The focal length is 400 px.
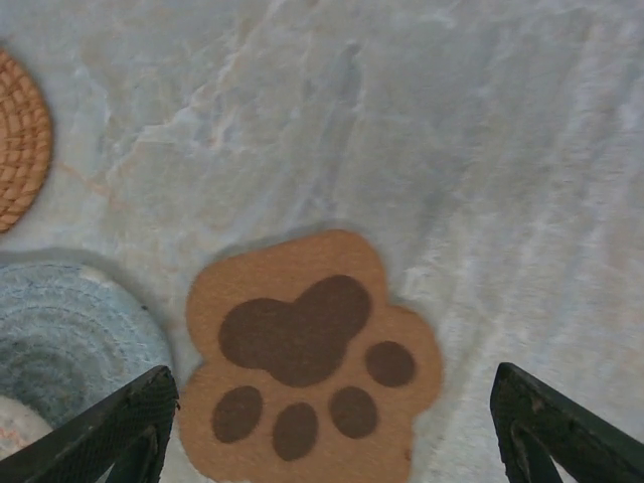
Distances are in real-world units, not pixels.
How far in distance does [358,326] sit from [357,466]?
2.39 inches

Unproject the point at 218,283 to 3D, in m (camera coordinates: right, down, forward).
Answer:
(-0.047, 0.018, 0.172)

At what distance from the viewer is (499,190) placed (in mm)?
200

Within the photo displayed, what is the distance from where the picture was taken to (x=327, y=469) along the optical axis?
0.556 feet

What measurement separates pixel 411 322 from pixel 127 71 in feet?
0.575

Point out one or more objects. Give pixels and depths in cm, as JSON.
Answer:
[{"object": "tan paw-shaped coaster", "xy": [303, 342], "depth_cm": 17.3}]

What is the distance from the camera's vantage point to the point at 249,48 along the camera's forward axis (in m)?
0.190

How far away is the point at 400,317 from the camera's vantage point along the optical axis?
0.181 metres

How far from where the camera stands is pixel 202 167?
18.1 centimetres

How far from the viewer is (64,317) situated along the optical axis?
0.162 m

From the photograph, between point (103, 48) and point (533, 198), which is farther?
point (533, 198)

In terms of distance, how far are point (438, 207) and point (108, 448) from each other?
0.166m

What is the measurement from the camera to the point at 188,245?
6.95 inches

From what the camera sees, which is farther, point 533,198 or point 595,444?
point 533,198

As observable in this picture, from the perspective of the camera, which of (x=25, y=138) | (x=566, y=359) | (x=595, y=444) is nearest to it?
(x=595, y=444)

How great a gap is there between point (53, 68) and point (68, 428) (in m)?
0.176

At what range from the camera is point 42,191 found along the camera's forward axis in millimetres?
170

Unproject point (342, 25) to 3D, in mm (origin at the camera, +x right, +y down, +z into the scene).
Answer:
(8, -110, 198)
